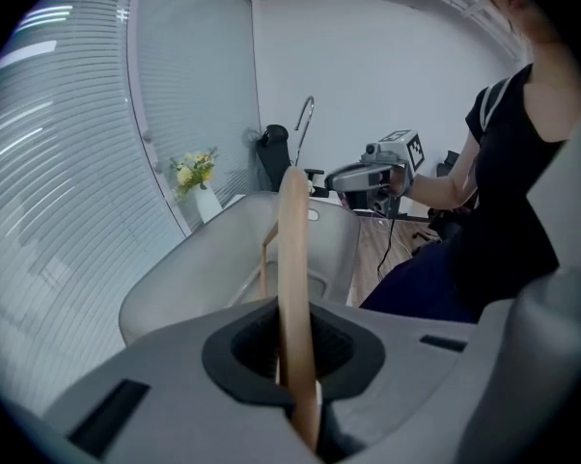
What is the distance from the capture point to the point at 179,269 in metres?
0.215

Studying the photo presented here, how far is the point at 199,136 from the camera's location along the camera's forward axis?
1.718 ft

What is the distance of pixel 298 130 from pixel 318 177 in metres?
0.577

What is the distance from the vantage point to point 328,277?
39.1 centimetres

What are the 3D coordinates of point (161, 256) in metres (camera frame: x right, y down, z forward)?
(-0.463, 0.091, 0.421)

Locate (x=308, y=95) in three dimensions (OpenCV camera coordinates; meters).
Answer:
(0.165, -1.229, 1.007)

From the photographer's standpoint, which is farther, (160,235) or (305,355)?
(160,235)

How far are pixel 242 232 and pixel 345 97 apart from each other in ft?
4.836

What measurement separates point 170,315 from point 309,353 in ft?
0.927

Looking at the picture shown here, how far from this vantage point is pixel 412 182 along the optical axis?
0.662 ft

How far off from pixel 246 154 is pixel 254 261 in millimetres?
923

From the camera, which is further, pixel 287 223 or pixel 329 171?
pixel 329 171

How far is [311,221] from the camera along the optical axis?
0.330 metres

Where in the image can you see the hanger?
(293, 262)

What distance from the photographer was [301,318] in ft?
0.242

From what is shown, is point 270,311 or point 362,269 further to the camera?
point 362,269

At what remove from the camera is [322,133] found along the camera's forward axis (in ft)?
4.071

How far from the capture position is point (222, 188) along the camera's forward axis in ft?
2.542
